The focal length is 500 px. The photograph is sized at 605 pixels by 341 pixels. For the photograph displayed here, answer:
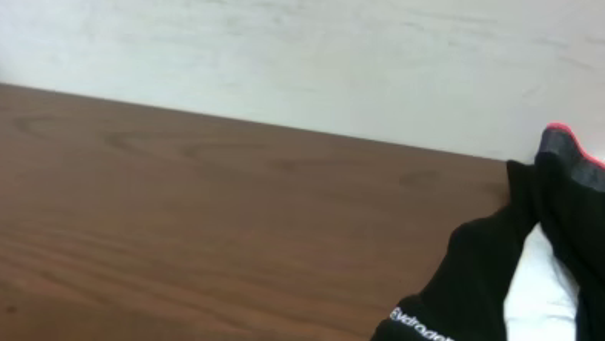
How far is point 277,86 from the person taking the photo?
0.621 metres

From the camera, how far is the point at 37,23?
0.662m

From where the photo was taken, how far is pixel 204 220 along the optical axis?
440 mm

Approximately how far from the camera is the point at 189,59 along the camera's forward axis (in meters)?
0.633

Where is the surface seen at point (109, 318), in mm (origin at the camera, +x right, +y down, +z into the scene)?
(-125, 97, 330)

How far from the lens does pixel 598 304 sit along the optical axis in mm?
311

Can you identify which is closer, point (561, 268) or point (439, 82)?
point (561, 268)

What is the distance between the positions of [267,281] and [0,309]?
17.4 centimetres

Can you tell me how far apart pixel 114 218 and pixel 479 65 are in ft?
1.343

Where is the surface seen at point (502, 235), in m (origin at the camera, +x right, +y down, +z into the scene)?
(0.169, 0.055, 0.404)

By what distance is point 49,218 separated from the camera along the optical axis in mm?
428

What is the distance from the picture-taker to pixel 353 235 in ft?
1.409

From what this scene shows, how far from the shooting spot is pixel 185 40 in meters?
0.623

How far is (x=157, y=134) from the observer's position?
59.3 centimetres

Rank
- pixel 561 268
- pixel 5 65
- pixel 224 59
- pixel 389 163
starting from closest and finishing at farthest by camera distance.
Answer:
pixel 561 268 → pixel 389 163 → pixel 224 59 → pixel 5 65

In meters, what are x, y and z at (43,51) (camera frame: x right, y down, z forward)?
(-0.328, -0.150, 0.678)

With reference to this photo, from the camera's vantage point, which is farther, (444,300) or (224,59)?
(224,59)

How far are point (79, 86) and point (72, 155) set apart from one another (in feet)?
0.625

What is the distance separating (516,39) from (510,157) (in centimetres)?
14.0

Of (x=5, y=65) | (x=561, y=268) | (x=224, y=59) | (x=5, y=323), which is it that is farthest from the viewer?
(x=5, y=65)

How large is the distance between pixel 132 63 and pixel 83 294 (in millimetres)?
379

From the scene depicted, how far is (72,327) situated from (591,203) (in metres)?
0.423

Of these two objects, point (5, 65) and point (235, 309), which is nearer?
point (235, 309)
